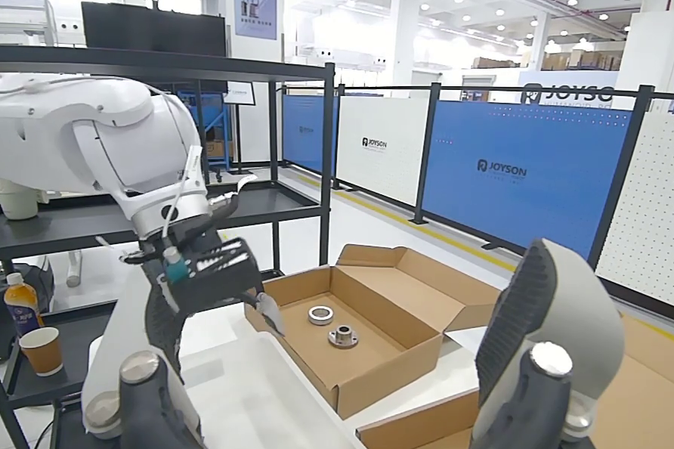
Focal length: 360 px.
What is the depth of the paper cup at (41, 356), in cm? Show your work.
Real size ≈ 9.9 cm
Endpoints: (37, 329), (44, 375)
Apparent size = √((44 - 37)² + (375 - 329)²) = 47 px
Depth = focal length × real size / apparent size = 360 × 9.9 / 47 = 75.8 cm
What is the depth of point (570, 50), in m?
5.778
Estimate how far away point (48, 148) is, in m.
0.336
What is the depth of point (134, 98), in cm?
33.9
